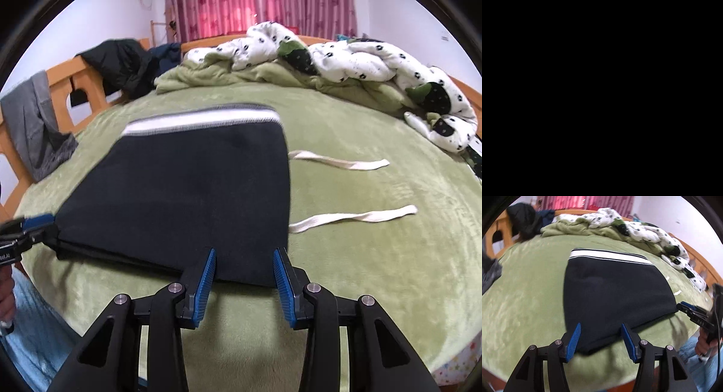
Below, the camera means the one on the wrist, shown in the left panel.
please estimate depth for pixel (179,147) Answer: 21.5 centimetres
What's the camera's distance to pixel (356,249)? Answer: 15.7 centimetres
Please determine how far apart pixel (397,221) and pixel (376,190) are. Answer: 5.6 centimetres
what depth is pixel (397,221) at Answer: 17.1 centimetres
Check whether the distance from the camera to pixel (323,308) exceeds 12 centimetres. Answer: No
distance from camera to pixel (376,190)? Answer: 20.9 centimetres
